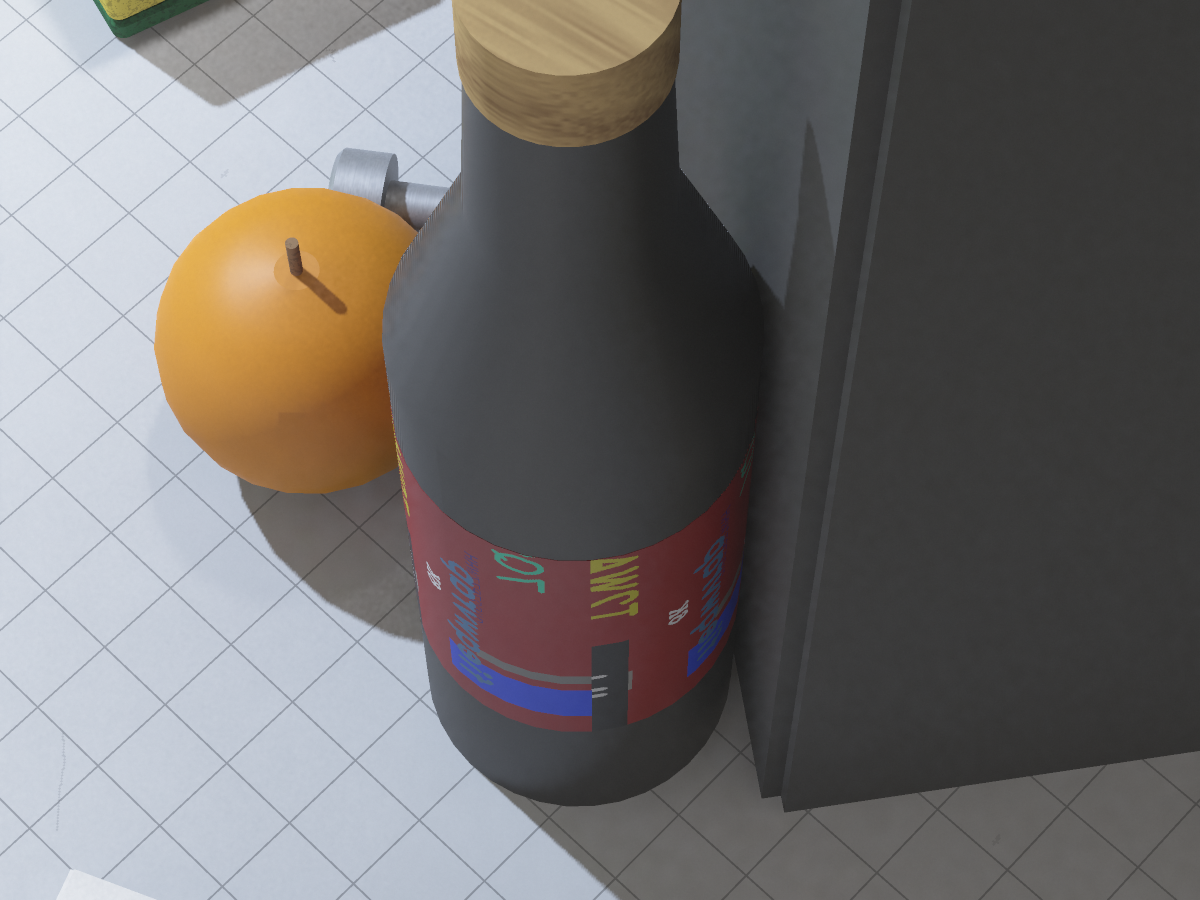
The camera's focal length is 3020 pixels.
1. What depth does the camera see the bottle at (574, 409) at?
44.7cm
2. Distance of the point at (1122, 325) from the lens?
42.1cm
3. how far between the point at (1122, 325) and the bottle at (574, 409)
8.2cm
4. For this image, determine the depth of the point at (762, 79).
44.3cm
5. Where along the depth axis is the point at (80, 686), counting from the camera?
59.5cm
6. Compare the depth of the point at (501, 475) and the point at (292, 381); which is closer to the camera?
The point at (501, 475)
